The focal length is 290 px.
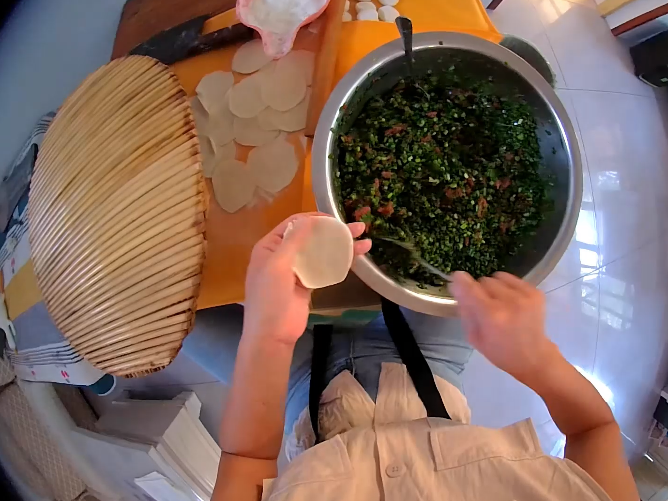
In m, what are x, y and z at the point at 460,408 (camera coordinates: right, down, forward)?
(0.173, 0.231, 0.341)

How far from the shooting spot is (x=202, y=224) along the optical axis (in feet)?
0.93

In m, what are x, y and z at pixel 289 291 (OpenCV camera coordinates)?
(-0.037, 0.033, 0.231)

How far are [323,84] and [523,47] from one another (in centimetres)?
69.1

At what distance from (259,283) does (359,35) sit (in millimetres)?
367

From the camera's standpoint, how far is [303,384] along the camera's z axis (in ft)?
1.39

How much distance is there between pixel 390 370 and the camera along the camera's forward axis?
1.210 ft

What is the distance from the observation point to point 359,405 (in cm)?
32.8

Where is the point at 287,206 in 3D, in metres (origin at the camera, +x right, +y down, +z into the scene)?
(-0.066, -0.060, 0.398)

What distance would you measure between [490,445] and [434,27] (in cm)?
53.9

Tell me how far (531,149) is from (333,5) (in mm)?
363

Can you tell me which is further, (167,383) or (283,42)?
(167,383)

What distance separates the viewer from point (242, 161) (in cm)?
39.4

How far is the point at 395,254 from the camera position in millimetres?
328

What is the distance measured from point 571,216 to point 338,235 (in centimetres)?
30.0

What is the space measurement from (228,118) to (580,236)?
648.7cm

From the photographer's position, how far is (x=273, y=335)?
0.750 feet

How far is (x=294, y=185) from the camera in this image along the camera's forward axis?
39.7cm

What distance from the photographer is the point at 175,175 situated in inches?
10.46
